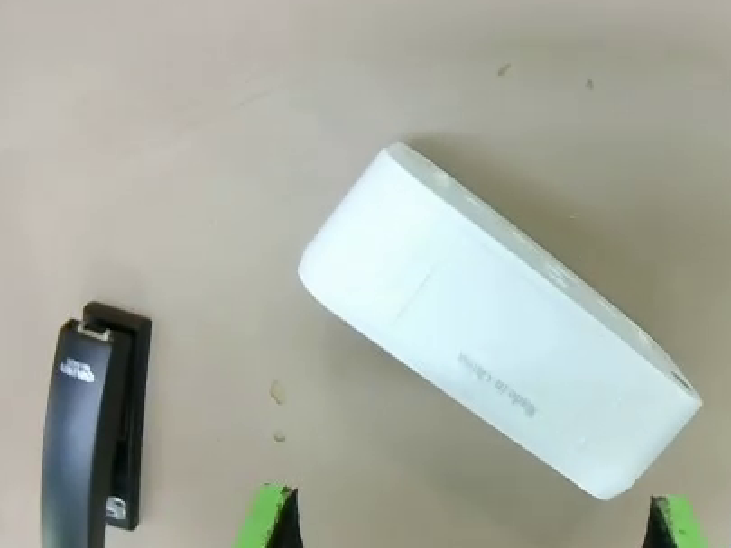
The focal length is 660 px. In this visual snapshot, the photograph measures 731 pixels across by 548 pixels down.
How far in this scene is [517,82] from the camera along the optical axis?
8.46 inches

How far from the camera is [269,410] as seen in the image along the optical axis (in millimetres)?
257

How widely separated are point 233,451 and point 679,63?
0.228 metres

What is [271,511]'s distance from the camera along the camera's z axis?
0.126 metres

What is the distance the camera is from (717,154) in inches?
8.16

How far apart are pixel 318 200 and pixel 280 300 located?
0.041 metres

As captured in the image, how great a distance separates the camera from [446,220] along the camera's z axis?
0.180m

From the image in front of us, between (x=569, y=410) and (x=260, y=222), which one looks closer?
(x=569, y=410)

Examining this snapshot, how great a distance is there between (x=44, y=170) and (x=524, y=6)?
0.201 m

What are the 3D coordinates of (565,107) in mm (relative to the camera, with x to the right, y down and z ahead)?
(68, -58, 214)

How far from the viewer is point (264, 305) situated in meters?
0.249

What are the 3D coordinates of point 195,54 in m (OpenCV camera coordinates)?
(-0.064, -0.082, 0.233)

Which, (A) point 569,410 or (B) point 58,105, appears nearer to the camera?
(A) point 569,410

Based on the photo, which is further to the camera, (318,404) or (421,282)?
(318,404)

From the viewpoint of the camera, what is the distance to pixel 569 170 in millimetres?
217

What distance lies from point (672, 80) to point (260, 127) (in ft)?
0.483

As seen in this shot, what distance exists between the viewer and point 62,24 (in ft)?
0.789

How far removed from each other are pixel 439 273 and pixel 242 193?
9.3 centimetres

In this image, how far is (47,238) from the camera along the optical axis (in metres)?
0.263

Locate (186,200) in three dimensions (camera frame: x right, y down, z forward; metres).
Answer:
(-0.069, -0.028, 0.247)

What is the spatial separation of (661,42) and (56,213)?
245mm
